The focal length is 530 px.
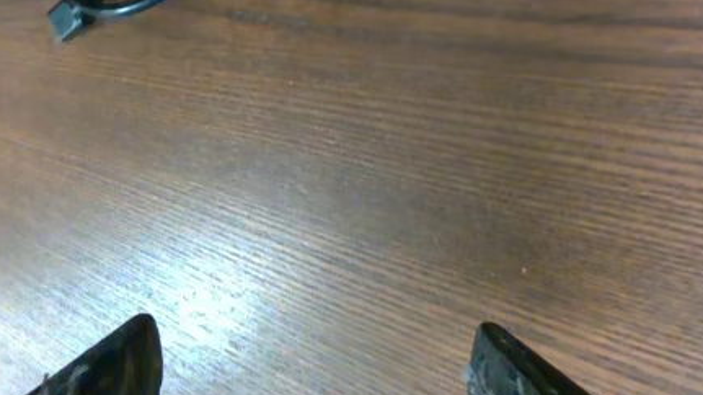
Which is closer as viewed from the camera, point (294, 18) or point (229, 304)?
point (294, 18)

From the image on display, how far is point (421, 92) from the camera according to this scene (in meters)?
0.150

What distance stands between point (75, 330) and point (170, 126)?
0.386ft

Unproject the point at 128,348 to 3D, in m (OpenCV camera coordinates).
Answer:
(-0.034, 0.023, 0.080)

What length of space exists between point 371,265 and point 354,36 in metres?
0.070

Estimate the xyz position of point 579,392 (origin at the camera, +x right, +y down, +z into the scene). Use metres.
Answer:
(0.029, 0.025, 0.071)

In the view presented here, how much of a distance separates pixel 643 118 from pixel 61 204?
0.812 feet

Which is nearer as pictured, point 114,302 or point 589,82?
point 589,82

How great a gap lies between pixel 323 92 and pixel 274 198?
0.040 metres

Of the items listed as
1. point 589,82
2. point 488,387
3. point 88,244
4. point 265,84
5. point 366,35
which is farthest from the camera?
point 88,244

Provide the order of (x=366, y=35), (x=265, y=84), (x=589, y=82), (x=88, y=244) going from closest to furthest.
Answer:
(x=589, y=82), (x=366, y=35), (x=265, y=84), (x=88, y=244)

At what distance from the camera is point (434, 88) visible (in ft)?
0.487

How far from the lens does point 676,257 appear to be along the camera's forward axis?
12.2cm

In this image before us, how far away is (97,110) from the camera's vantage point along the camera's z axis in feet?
0.767

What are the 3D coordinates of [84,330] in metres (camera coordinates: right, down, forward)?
(-0.126, 0.063, 0.246)

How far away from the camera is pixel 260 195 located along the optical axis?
0.604ft

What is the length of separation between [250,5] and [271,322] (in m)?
0.111

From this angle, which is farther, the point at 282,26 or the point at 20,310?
the point at 20,310

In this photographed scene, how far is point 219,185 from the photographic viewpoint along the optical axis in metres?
0.195

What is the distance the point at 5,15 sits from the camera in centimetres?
27.7

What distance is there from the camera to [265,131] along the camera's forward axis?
181 mm

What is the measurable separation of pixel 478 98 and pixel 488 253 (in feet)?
0.135

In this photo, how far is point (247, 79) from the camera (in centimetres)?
18.5
